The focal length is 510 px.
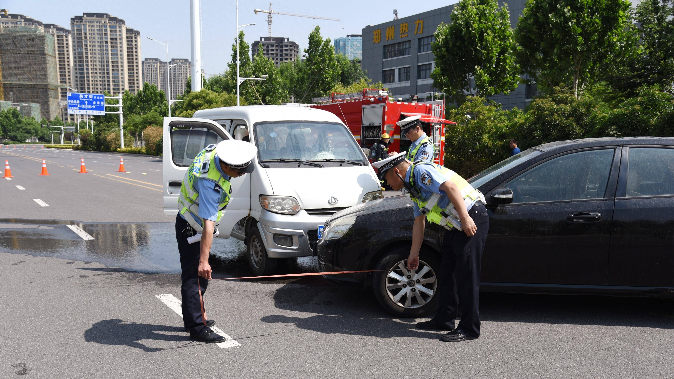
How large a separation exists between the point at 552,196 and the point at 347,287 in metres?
2.37

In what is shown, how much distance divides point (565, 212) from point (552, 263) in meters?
0.45

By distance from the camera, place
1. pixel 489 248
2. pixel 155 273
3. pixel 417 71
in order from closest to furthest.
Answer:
1. pixel 489 248
2. pixel 155 273
3. pixel 417 71

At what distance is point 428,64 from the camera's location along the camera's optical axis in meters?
54.4

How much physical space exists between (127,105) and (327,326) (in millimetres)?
71768

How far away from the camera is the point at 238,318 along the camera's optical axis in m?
4.71

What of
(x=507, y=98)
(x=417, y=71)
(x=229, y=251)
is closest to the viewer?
(x=229, y=251)

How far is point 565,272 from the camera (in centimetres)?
439

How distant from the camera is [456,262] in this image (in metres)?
4.14

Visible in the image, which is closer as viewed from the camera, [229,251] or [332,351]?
[332,351]

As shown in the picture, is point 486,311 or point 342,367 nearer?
point 342,367

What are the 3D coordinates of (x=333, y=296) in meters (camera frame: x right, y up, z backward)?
(-0.03, -1.14, -5.41)

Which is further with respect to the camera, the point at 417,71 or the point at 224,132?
the point at 417,71

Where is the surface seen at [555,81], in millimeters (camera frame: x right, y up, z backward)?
(8260, 4080, -19219)

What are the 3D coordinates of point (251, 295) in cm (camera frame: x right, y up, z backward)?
(-92, -113, -544)

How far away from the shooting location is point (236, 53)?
40812 millimetres

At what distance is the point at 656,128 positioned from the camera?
12195 millimetres

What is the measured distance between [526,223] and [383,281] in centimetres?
136

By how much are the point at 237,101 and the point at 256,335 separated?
124ft

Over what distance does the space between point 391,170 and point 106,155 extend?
52296 millimetres

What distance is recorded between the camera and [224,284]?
232 inches

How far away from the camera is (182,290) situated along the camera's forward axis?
4.16 m

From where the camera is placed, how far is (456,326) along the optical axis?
4512mm
